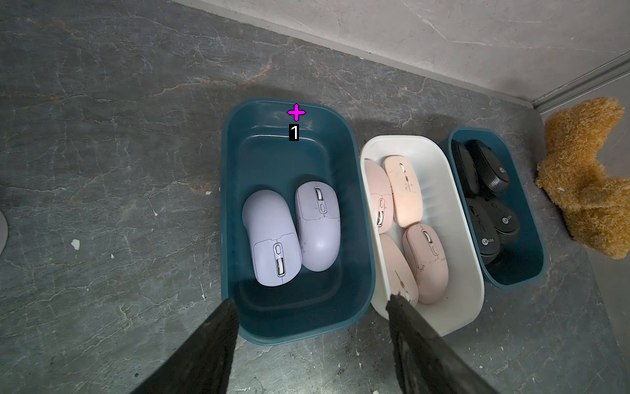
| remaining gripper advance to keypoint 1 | 242 millimeters |
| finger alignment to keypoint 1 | left by 24 millimeters / up by 40 millimeters |
